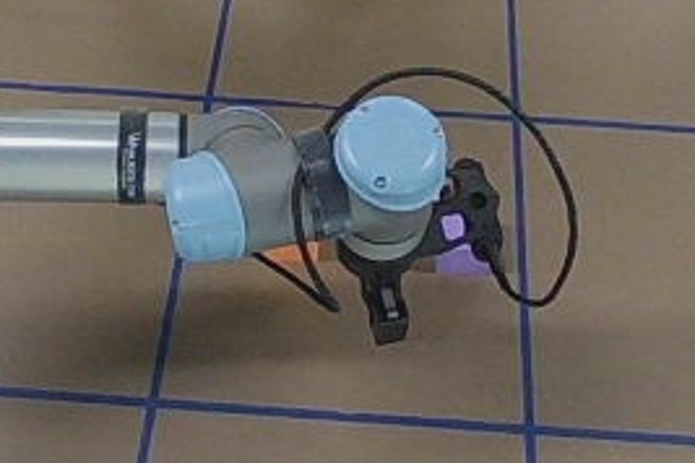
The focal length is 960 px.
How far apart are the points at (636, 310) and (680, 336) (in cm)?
5.3
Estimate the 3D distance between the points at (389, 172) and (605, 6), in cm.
82.3
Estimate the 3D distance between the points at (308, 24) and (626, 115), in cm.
43.8
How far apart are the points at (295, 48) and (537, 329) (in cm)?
49.3
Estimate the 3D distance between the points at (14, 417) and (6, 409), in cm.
1.4
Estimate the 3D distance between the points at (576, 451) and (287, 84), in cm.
57.1
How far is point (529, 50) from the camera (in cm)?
130.1
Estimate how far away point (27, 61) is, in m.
1.283
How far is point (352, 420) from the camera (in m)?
1.008
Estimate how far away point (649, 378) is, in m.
1.036
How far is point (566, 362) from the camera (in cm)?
104.5
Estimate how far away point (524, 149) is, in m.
1.209
